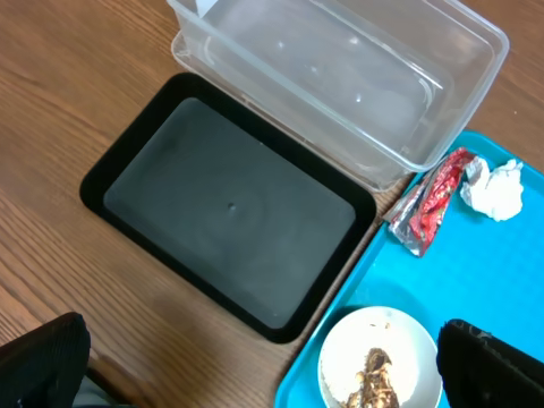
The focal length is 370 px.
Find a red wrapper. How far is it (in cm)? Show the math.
Position in the image: (416, 213)
Edges: (399, 239), (474, 157)
Apparent span = √((474 - 399)² + (239 - 157)²) = 111 px
Real span ≈ 12.8 cm
Depth = focal length × real span / apparent span = 370 × 12.8 / 111 = 42.7 cm
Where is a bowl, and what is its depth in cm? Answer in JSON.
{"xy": [375, 328], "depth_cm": 38.4}
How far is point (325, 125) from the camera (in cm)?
37.9
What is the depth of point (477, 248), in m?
0.423
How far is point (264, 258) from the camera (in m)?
0.405
